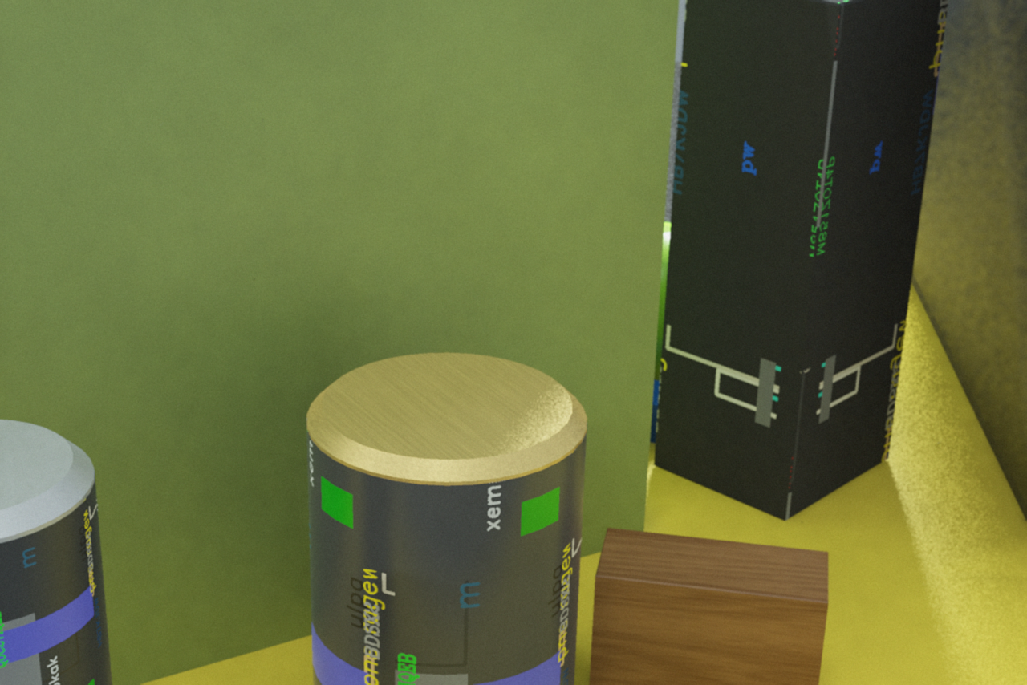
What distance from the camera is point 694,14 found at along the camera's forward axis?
0.565 m

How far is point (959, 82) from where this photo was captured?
0.640 meters

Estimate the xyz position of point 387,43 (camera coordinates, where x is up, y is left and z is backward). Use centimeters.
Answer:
(8.5, 3.6, -46.2)

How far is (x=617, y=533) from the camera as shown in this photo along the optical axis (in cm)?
49.6

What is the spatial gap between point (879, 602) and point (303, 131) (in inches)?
9.93

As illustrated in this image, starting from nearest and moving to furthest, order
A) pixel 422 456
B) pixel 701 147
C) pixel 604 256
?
pixel 422 456, pixel 604 256, pixel 701 147

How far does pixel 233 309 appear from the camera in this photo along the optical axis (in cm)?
46.7

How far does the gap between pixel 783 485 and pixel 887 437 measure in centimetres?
6.9

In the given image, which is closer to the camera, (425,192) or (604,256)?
(425,192)

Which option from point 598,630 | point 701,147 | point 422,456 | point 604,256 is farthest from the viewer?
point 701,147

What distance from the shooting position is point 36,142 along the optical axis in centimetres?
42.1

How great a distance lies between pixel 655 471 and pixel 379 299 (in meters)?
0.183

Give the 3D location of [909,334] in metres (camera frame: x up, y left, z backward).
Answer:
(0.004, -0.187, -0.771)

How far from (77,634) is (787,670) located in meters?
0.219

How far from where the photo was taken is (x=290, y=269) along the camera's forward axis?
472mm

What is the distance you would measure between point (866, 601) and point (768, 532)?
0.053 m

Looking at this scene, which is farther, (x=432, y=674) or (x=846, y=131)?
(x=846, y=131)

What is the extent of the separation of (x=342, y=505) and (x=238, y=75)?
0.122 m

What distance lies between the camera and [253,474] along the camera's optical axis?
0.490 meters

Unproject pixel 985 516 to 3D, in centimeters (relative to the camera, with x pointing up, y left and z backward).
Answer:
(-6.5, -17.6, -60.8)

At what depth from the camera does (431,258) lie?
0.496m

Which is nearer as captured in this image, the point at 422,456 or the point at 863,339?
the point at 422,456

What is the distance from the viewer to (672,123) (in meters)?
4.589
